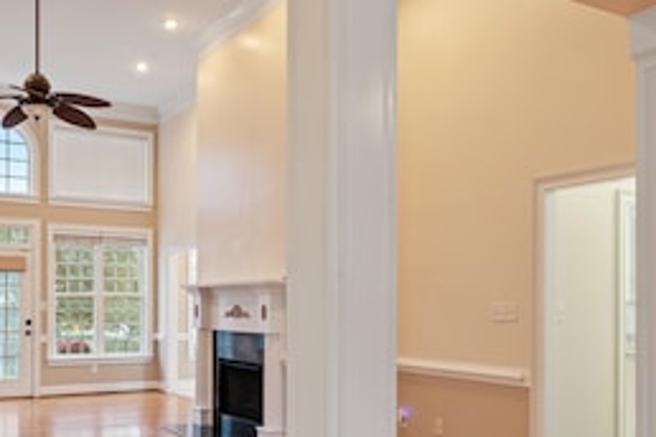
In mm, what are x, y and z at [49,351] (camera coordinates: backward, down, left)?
(-9433, 1854, 3869)

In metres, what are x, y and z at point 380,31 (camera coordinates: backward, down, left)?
(-2.60, -0.62, -0.16)

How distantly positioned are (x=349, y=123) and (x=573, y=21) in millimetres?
2786

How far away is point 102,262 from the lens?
33.2ft

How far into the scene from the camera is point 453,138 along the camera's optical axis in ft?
17.9

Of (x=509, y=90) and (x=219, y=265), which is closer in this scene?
(x=509, y=90)

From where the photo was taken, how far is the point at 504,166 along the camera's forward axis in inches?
198

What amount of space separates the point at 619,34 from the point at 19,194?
777 cm

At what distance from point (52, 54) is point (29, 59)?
0.44m

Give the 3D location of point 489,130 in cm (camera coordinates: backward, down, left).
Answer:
(-517, -56, -107)

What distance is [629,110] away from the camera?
4389mm

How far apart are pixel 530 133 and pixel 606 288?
126cm

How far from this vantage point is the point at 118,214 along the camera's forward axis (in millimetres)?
10223

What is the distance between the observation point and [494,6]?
17.3ft

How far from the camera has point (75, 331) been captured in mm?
9725

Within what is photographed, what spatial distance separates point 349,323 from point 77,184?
841 cm

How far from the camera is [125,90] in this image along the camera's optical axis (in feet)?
32.0

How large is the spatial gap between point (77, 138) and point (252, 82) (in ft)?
13.7

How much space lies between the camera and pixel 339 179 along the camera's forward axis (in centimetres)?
245
